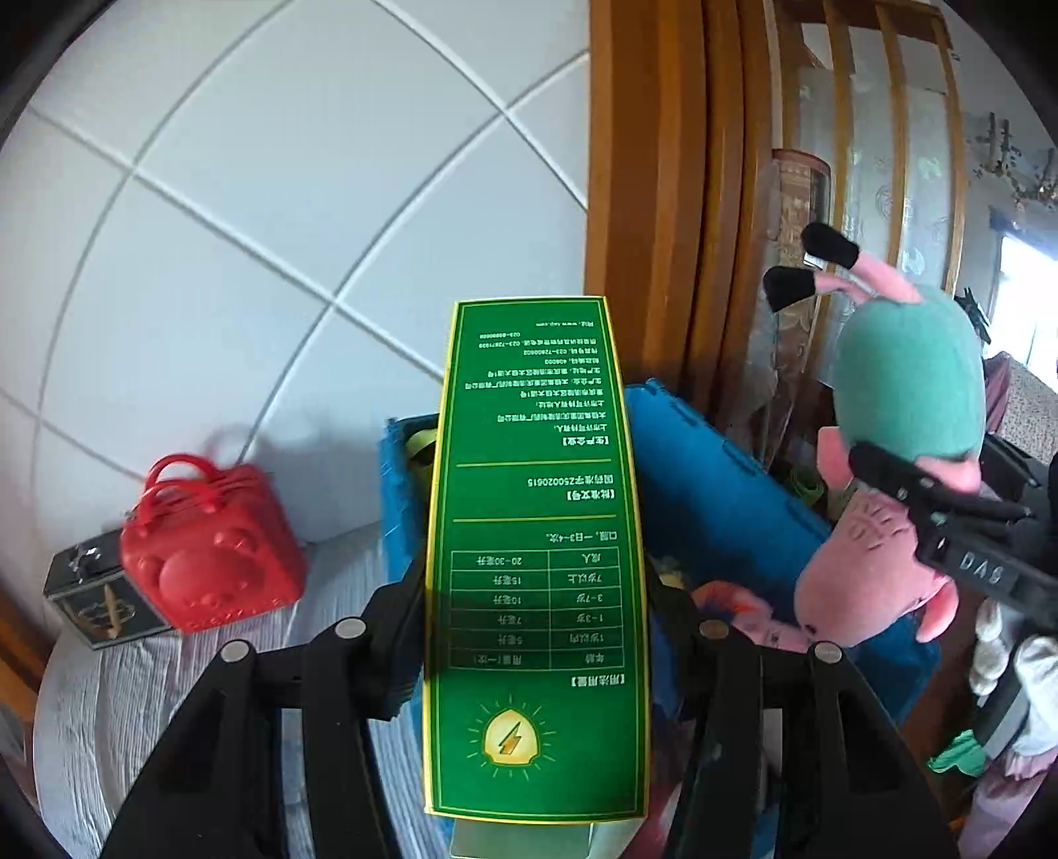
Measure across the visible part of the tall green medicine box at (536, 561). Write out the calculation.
Real size ≈ 5.6 cm
Opposite edges: (425, 561), (644, 561)
Size in pixels = 644 - 425 = 219 px
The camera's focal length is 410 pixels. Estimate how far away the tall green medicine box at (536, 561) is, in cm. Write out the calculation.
Depth = focal length · real size / size in pixels = 410 · 5.6 / 219 = 10.5 cm
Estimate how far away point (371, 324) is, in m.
0.571
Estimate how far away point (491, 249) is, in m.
0.604
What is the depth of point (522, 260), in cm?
63.7
